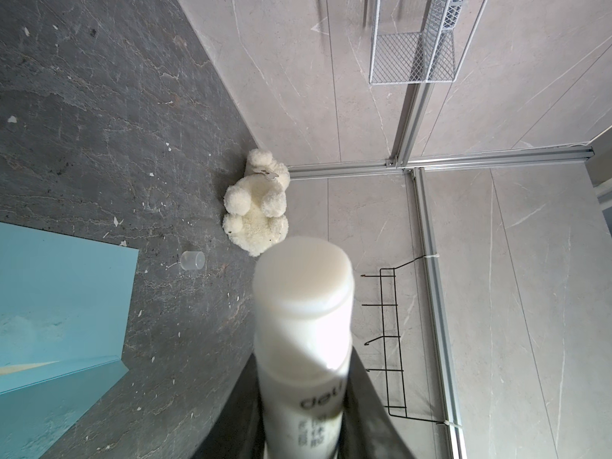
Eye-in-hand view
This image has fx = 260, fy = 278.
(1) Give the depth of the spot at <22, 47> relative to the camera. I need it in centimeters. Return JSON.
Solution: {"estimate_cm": 19.1}
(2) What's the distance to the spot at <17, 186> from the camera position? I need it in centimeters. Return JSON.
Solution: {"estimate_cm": 19.0}
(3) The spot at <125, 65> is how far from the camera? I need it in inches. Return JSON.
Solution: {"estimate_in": 11.1}
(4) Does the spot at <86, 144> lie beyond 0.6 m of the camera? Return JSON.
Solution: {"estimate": false}
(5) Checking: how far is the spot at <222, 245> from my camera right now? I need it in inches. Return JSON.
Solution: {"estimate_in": 19.6}
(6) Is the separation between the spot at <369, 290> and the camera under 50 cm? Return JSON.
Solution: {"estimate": false}
